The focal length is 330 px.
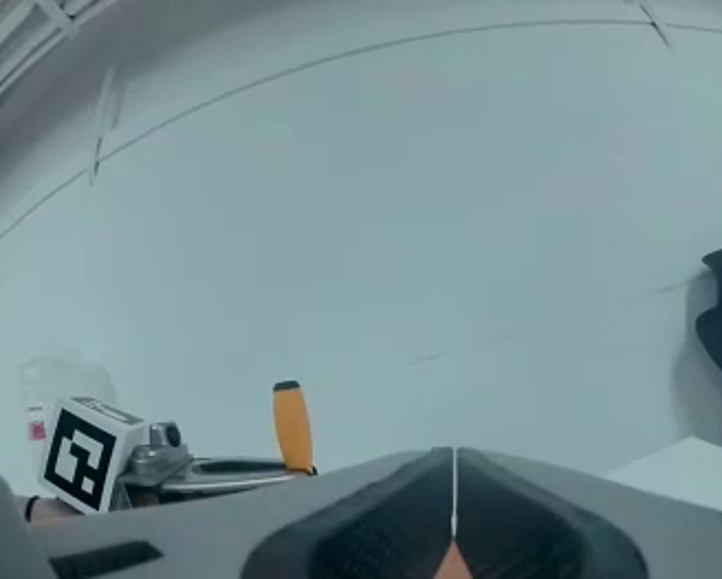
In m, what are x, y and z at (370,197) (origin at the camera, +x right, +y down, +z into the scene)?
(0.022, -0.268, 0.960)

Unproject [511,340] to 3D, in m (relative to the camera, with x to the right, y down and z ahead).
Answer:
(0.381, 0.135, 0.785)

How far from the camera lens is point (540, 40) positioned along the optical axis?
0.915m

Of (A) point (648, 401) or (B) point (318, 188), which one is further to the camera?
(B) point (318, 188)

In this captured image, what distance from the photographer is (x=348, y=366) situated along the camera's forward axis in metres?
0.894

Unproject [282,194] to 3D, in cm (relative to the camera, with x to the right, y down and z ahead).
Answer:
(-24.9, -28.9, 104.3)

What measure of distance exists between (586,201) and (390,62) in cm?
82.4

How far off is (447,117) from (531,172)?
32.0 centimetres

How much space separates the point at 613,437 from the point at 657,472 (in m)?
0.332

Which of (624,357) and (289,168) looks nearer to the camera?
(624,357)

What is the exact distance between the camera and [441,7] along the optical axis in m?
1.054

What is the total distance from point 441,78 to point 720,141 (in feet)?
3.467

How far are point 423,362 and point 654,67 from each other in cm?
138.1

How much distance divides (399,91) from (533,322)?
854 mm

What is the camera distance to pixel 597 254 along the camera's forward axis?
75.2 cm

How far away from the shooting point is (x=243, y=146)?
112.9 cm

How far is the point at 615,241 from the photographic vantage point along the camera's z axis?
0.742 metres

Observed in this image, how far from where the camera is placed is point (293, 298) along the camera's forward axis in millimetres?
971

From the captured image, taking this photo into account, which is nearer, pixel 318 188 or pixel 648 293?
pixel 648 293

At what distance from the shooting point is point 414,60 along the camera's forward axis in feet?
3.349

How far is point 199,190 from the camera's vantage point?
114.7 cm
